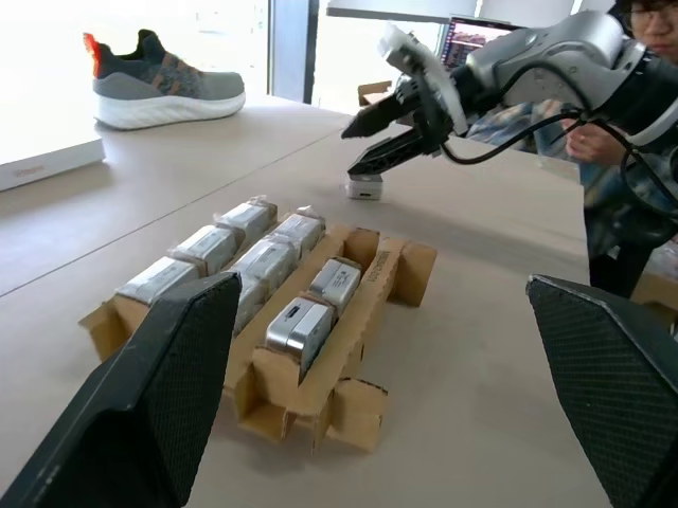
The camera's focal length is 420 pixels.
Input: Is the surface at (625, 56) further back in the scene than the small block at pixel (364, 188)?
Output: No.
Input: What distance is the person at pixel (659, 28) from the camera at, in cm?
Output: 89.5 cm.
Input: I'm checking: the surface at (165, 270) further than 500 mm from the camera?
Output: No.
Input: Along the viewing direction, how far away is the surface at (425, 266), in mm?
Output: 301 mm.
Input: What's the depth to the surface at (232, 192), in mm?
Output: 452 mm.
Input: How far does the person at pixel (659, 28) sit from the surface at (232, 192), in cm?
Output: 101.5 cm.
